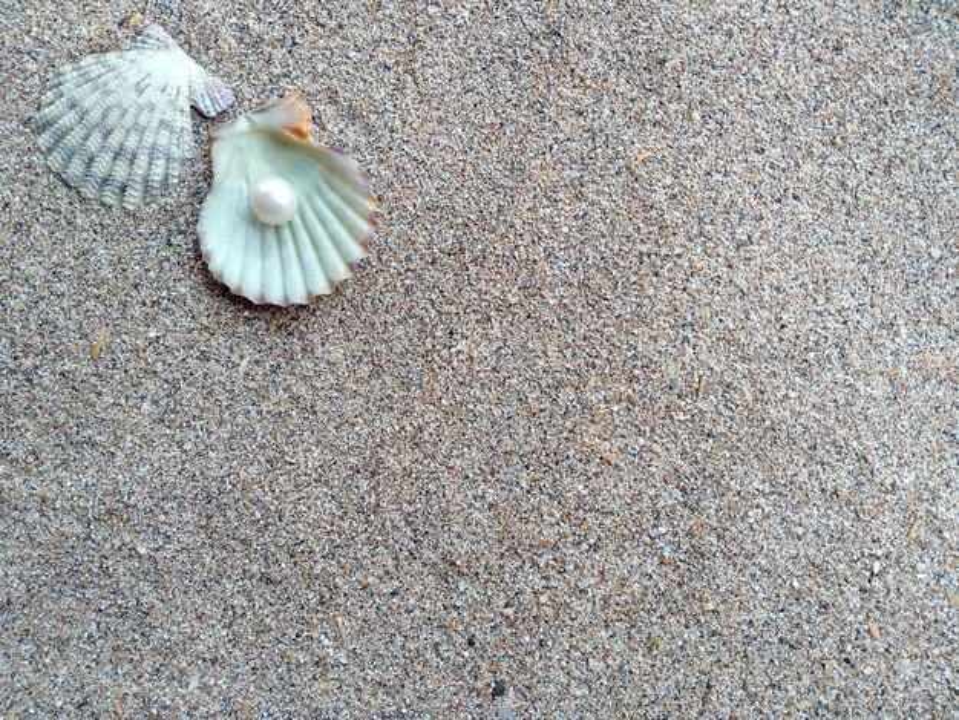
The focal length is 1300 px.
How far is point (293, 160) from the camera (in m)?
0.258
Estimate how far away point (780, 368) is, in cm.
26.4
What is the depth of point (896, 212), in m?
0.270
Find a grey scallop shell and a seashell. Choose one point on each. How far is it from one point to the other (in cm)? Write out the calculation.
Grey scallop shell: at (126, 118), depth: about 25.5 cm
Seashell: at (282, 207), depth: about 25.2 cm
Offset across the image: about 3.6 cm
Depth offset = 25.5 - 25.2 = 0.3 cm
Distance = sqrt(offset across the image^2 + depth offset^2) = sqrt(3.6^2 + 0.3^2) = 3.6 cm
